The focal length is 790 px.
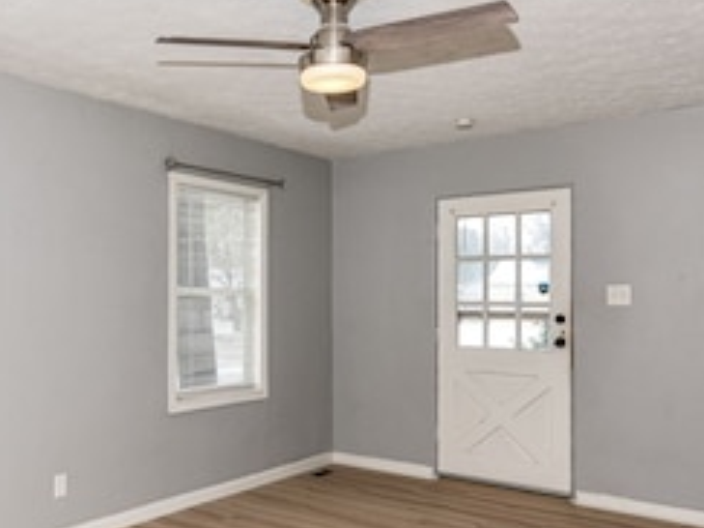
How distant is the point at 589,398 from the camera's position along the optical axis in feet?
17.6

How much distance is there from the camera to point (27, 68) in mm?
3654

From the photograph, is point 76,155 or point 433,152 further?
point 433,152

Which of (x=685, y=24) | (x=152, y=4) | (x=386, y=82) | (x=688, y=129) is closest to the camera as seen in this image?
(x=152, y=4)

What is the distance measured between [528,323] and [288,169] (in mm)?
1997

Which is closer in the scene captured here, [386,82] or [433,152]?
[386,82]

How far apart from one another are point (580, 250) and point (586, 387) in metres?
0.87

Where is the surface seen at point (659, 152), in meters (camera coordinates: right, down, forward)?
(1.80, -0.68, 5.21)

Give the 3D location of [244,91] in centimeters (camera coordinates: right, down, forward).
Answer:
(-61, -93, 421)

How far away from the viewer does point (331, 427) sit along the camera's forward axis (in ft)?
20.7

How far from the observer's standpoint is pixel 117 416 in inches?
172

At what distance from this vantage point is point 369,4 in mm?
3044

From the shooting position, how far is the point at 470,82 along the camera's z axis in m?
4.27

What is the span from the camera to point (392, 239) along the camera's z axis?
6.08 metres

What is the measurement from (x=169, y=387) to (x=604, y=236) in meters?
2.90

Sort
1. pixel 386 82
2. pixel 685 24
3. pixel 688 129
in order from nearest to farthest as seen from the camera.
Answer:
1. pixel 685 24
2. pixel 386 82
3. pixel 688 129

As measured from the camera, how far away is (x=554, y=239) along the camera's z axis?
5497mm

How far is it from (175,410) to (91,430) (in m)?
0.68

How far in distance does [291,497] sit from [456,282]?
192 cm

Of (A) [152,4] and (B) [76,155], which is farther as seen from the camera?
(B) [76,155]

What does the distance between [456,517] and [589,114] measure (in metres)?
2.59

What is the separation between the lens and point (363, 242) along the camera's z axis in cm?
622

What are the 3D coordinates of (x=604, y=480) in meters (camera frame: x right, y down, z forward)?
(1.53, 1.37, 5.32)
